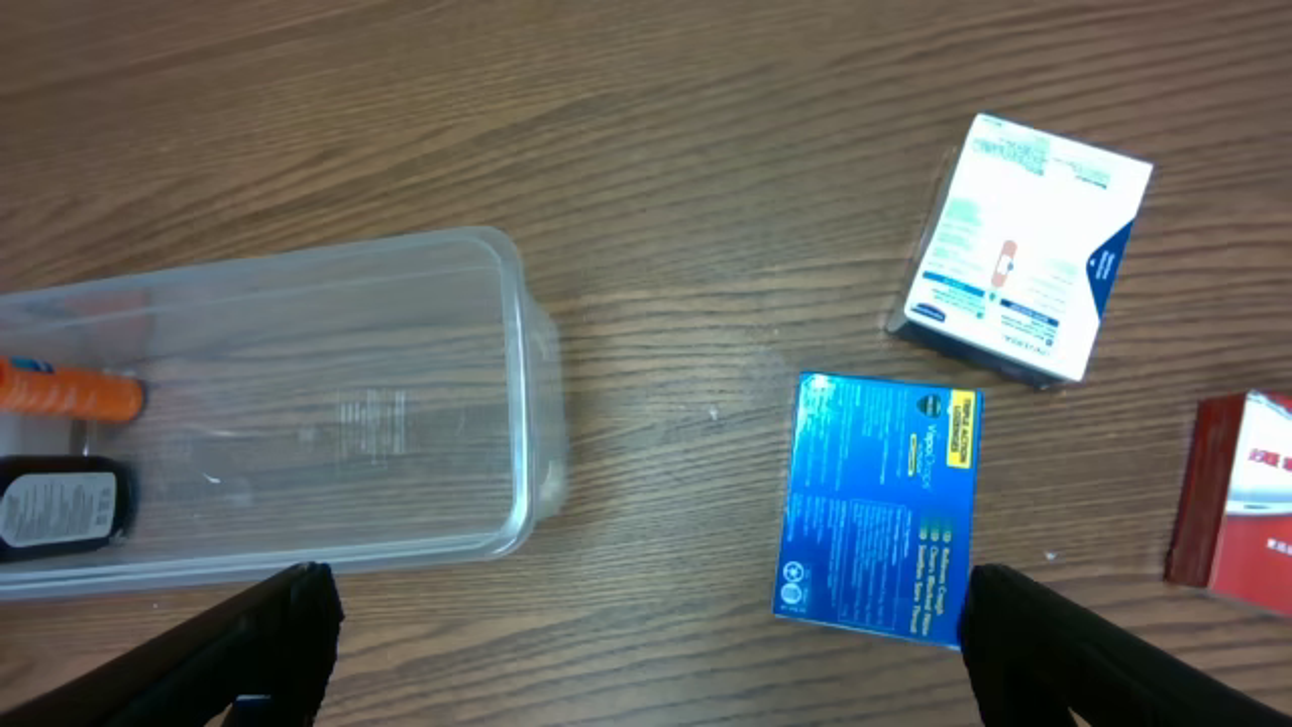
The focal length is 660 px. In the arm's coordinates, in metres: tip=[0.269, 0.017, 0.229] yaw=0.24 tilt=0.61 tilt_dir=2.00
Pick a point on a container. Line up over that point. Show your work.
Container: at (344, 441)
Where the gripper would land: (705, 509)
Offset right in the picture ≈ -0.202 m
Offset up in the picture ≈ 0.034 m
Picture right, in the arm's axes = (cos(yaw), sin(yaw)) = (cos(0.24), sin(0.24)) = (0.971, 0.238)
Picture up, in the arm's axes = (-sin(yaw), cos(yaw)) = (-0.238, 0.971)
Move = offset right × picture right + offset up × picture up = -0.202 × (0.971, 0.238) + 0.034 × (-0.238, 0.971) = (-0.204, -0.015) m
Goal = tip + move = (0.269, 0.017) + (-0.204, -0.015) = (0.065, 0.002) m
Length of the move = √((-0.204)² + (-0.015)²) = 0.205 m
Already lined up (within 0.02 m)? 0.205 ≥ 0.02, so no
